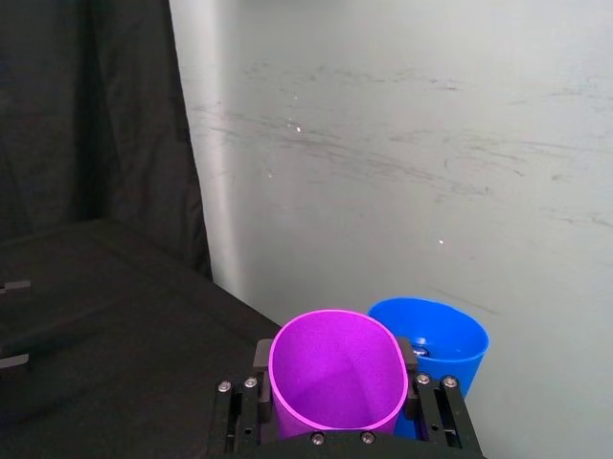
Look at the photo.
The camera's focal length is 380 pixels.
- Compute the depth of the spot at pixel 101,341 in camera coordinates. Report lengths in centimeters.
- 44.1 centimeters
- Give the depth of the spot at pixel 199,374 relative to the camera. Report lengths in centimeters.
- 40.0 centimeters
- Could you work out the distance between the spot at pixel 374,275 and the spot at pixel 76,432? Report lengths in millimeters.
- 529 millimeters
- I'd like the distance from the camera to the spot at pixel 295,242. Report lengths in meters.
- 0.858 meters
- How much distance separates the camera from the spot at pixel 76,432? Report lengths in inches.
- 13.1 inches
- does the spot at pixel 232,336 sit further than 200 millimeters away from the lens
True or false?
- True
